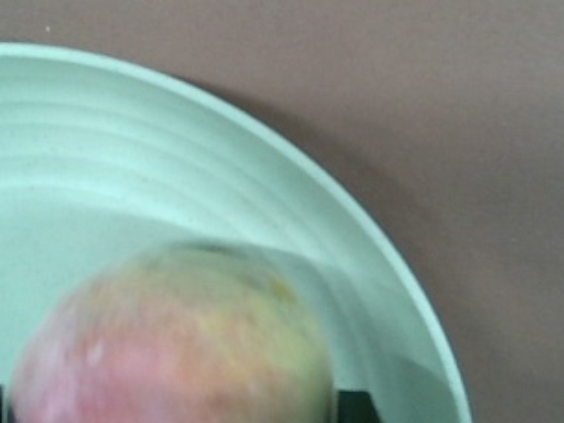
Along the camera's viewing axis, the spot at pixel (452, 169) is 0.18 m out.
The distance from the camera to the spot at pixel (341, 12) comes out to 0.17 m.
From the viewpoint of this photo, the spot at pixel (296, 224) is 0.17 m away.
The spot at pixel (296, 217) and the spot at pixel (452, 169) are 0.04 m apart.
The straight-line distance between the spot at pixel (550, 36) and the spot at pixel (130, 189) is 0.11 m.
